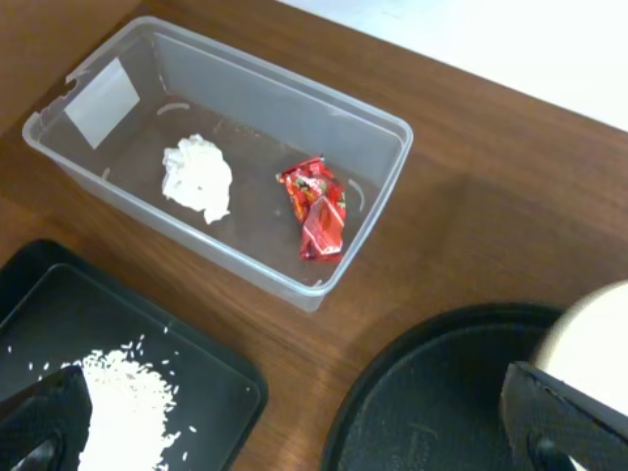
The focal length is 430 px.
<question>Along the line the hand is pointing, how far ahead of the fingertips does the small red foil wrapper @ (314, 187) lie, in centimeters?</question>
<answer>33.4 cm.</answer>
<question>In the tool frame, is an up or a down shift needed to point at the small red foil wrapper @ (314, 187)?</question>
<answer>Down.</answer>
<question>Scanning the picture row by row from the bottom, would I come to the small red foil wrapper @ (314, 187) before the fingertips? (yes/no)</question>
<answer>No.</answer>
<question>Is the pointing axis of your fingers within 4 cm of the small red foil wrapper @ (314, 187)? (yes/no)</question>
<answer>No.</answer>
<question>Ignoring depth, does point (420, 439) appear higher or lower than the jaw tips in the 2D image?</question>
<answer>Lower.</answer>
